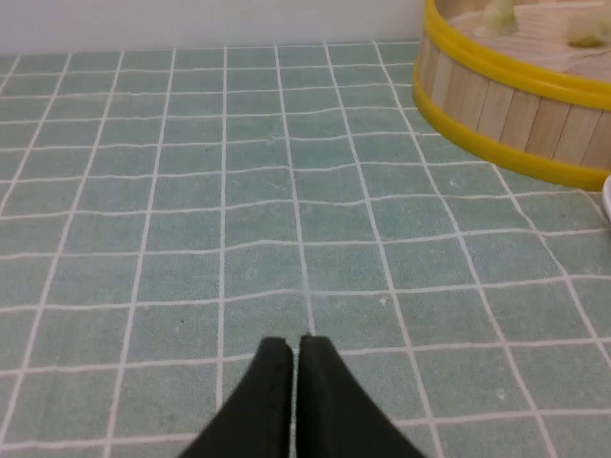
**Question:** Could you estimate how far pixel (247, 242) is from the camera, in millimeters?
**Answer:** 338 millimeters

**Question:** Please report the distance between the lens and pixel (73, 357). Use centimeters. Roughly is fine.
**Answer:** 27 centimeters

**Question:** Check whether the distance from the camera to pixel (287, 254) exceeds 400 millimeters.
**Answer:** nope

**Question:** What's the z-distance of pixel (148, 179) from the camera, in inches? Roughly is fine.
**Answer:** 15 inches

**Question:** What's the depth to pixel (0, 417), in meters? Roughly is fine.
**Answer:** 0.25 meters

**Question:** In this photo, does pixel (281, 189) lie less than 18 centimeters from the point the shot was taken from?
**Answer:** nope

